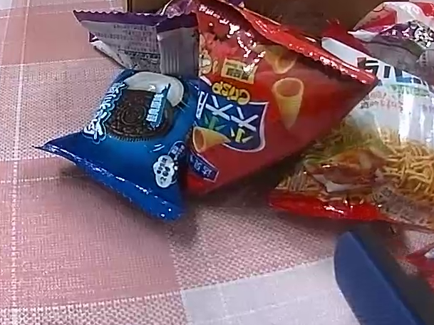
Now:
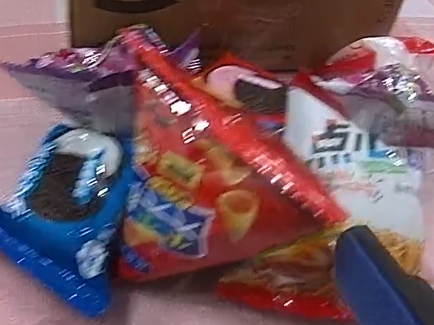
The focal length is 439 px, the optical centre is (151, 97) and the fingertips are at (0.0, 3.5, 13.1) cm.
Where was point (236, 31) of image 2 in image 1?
out of view
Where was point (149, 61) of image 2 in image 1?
out of view
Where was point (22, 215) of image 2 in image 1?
[100, 137]
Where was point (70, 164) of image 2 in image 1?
[140, 97]
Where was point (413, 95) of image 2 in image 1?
[429, 42]
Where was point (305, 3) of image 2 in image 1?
out of view
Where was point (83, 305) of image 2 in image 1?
[159, 212]
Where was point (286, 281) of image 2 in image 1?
[335, 188]
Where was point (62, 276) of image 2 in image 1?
[139, 189]
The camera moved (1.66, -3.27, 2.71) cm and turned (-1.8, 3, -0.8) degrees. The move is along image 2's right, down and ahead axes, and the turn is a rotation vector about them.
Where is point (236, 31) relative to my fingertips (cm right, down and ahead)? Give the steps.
Same point in image 1: out of view, so can't triangulate
Estimated depth ≈ 23.9 cm
Right of the camera = (x - centre x) · depth / focal length = (236 - 151) · 23.9 / 439 = 4.6 cm
Down from the camera = (y - centre y) · depth / focal length = (31 - 97) · 23.9 / 439 = -3.6 cm
From the fingertips = (right, down, depth) - fingertips = (4.6, -3.6, 23.9) - (0.0, 3.5, 13.1) = (4.6, -7.1, 10.8) cm
If I closed now, would that point be between the fingertips? no
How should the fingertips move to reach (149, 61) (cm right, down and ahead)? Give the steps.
Same point in image 1: out of view, so can't triangulate
Estimated depth ≈ 14.2 cm
Right of the camera = (x - centre x) · depth / focal length = (149 - 151) · 14.2 / 439 = -0.1 cm
Down from the camera = (y - centre y) · depth / focal length = (61 - 97) · 14.2 / 439 = -1.2 cm
From the fingertips = (right, down, depth) - fingertips = (-0.1, -1.2, 14.2) - (0.0, 3.5, 13.1) = (-0.1, -4.7, 1.1) cm
If I closed now, would that point be between the fingertips? no
